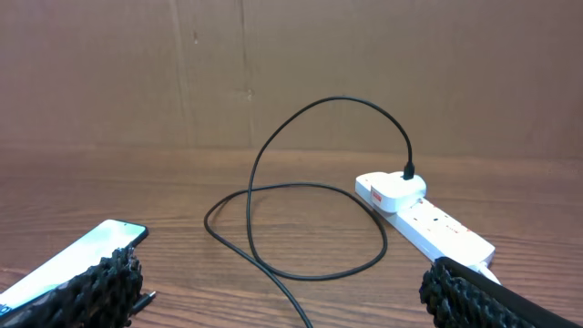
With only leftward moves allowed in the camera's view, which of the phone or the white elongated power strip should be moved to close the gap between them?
the white elongated power strip
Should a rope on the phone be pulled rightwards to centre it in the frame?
yes
